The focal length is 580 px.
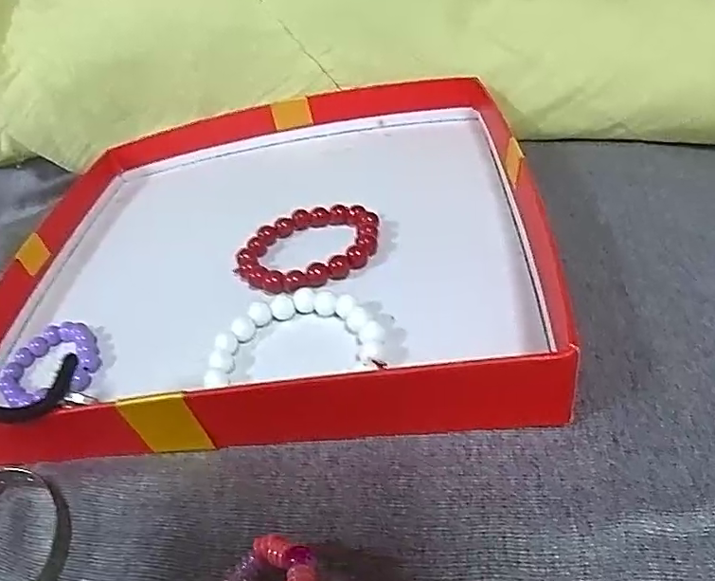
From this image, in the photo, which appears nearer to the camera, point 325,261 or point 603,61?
point 325,261

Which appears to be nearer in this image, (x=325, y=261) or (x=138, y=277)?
(x=325, y=261)

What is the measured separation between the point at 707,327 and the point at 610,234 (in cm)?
7.1

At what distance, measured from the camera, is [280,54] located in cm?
38.1

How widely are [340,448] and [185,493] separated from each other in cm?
5.2

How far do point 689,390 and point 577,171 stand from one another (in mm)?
176

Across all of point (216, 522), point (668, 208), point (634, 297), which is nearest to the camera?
point (216, 522)

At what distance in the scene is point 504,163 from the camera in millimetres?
288

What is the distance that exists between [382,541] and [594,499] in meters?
0.061

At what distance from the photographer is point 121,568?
14.9 centimetres

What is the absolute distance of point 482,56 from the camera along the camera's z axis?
0.360 m

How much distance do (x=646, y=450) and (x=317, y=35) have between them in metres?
0.332

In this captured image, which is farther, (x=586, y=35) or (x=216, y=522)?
(x=586, y=35)

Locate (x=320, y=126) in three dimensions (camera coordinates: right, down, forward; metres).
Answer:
(-0.022, -0.112, 0.382)

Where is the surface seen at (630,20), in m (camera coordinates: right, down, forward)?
(0.181, -0.195, 0.335)

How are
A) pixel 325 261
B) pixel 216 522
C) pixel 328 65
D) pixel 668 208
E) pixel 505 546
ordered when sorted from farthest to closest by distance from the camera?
1. pixel 328 65
2. pixel 668 208
3. pixel 325 261
4. pixel 216 522
5. pixel 505 546

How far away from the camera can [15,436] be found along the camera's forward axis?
186mm

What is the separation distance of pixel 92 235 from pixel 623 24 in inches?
14.66

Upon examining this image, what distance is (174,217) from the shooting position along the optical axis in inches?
13.07

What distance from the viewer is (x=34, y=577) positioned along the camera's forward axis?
0.150 metres

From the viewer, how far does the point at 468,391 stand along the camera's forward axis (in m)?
0.161

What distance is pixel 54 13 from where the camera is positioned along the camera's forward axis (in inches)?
15.82

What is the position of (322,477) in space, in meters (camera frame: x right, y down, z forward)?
(-0.010, 0.055, 0.167)
